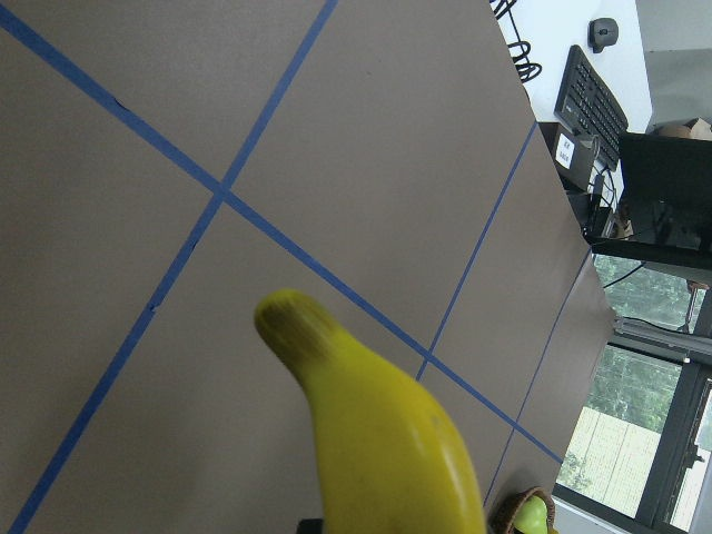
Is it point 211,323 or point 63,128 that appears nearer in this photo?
point 63,128

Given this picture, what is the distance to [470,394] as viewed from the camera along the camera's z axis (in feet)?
2.652

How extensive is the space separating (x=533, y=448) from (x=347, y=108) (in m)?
0.881

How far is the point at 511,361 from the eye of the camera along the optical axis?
89.9cm

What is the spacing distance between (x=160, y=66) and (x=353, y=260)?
0.863 ft

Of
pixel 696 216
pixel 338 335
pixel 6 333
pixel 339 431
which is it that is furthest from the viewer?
pixel 696 216

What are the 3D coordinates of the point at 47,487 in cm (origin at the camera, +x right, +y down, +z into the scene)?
(-21.3, 15.1, 35.4)

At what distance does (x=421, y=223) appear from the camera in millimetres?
615

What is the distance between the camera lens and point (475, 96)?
0.646 metres

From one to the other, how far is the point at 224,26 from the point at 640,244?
1.048 m

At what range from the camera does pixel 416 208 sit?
1.982 ft

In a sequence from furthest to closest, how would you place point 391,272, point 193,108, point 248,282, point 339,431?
point 391,272 > point 248,282 > point 193,108 > point 339,431

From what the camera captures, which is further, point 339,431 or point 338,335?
point 338,335

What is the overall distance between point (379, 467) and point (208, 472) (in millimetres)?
361

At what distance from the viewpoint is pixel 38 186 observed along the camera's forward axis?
0.314 metres

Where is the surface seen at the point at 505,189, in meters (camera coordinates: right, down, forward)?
(0.219, -0.117, 0.756)

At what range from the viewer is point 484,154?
0.691 metres

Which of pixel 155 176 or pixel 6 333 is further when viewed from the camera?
pixel 155 176

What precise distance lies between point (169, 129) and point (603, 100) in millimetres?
1144

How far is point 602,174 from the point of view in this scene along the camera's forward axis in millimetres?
1311

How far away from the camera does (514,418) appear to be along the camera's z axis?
0.968m

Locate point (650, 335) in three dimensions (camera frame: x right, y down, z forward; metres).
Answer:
(0.739, 0.166, 1.295)

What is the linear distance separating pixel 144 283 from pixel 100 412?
0.098 meters
